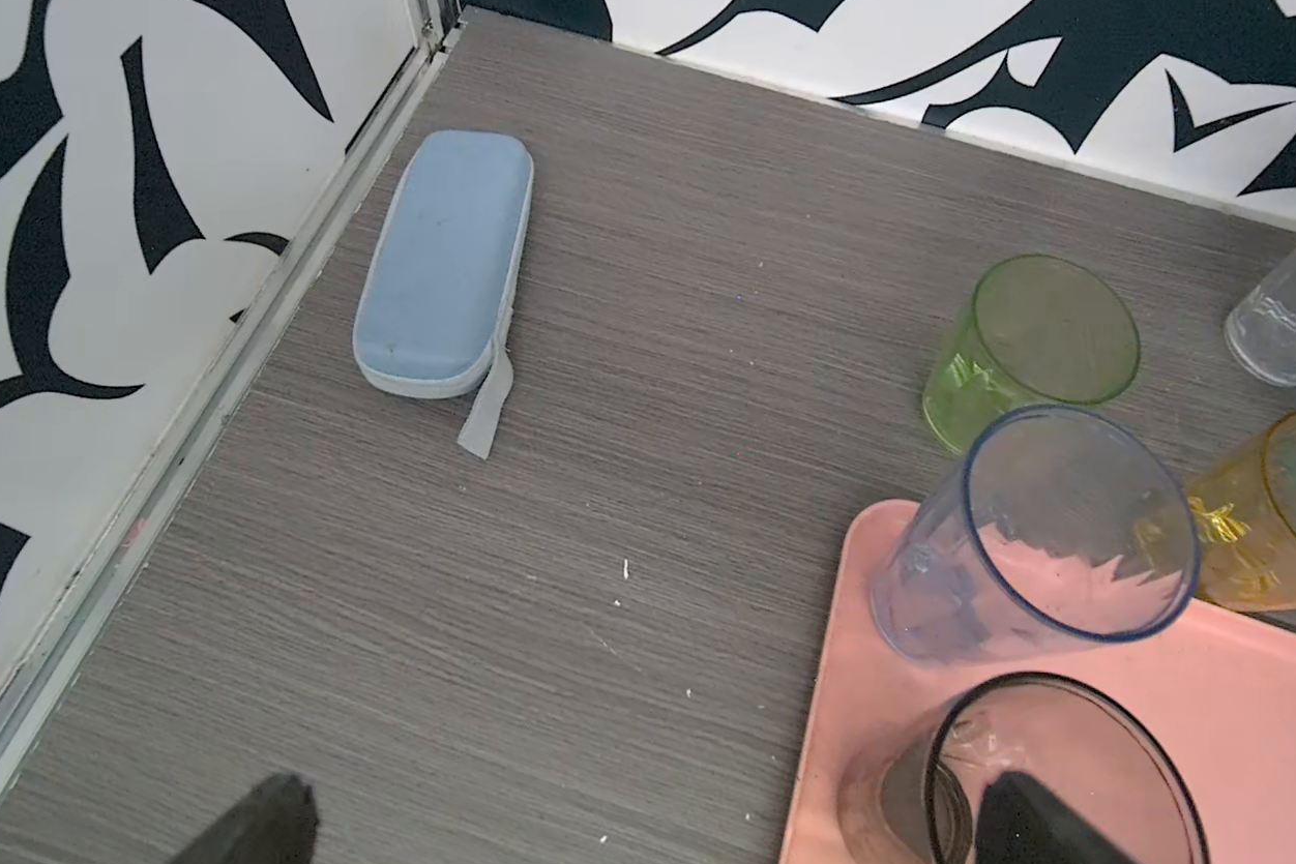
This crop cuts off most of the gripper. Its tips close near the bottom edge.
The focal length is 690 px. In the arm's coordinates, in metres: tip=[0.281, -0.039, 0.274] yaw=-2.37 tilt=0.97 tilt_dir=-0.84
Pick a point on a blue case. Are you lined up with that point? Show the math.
Blue case: at (432, 321)
Going straight down, the gripper lands at: (605, 828)
Gap right in the image ≈ -0.102 m
Gap up in the image ≈ 0.236 m
Image right, in the arm's axes = (cos(yaw), sin(yaw)) = (cos(-2.37), sin(-2.37)) = (-0.717, -0.697)
Image up, in the arm's axes = (-sin(yaw), cos(yaw)) = (0.697, -0.717)
Move = gap right · image right + gap up · image up = -0.102 · (-0.717, -0.697) + 0.236 · (0.697, -0.717) = (0.238, -0.098) m
New position = tip + move = (0.281, -0.039) + (0.238, -0.098) = (0.519, -0.137) m
Length of the move = √(0.238² + (-0.098)²) = 0.257 m
Lined up (within 0.02 m)? 0.257 ≥ 0.02, so no
